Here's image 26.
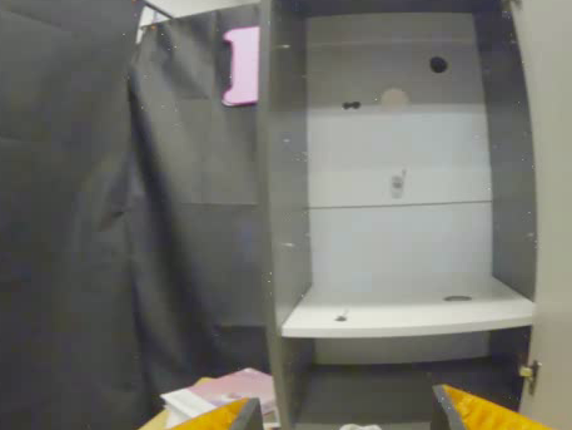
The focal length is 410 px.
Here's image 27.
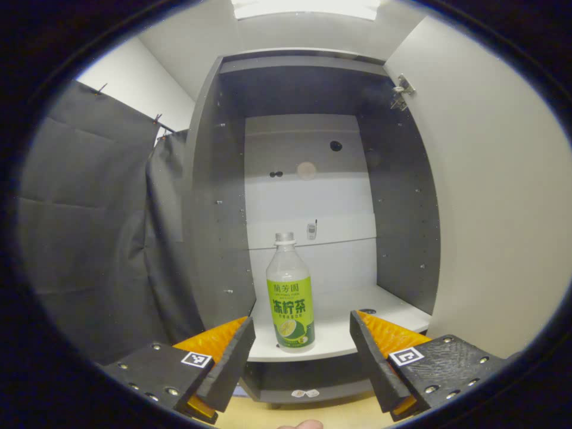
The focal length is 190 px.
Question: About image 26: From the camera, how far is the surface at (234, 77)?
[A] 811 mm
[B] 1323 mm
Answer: [B]

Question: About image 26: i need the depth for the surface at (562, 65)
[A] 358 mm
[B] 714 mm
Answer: [A]

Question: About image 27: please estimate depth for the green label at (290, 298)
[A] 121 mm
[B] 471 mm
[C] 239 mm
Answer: [C]

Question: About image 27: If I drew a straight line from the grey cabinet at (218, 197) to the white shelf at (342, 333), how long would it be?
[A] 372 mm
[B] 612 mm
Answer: [A]

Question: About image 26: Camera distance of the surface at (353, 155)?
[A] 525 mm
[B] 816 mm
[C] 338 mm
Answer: [B]

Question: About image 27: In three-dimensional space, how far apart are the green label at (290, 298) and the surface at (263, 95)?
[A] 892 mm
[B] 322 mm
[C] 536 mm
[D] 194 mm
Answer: [C]

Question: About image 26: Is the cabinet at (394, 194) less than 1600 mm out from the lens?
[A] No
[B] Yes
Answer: [B]

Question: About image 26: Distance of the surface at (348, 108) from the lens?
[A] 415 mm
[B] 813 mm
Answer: [B]

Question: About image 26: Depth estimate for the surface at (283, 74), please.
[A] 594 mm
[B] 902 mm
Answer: [A]

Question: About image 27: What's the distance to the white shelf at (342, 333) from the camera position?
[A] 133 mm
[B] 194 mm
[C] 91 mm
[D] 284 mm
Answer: [D]

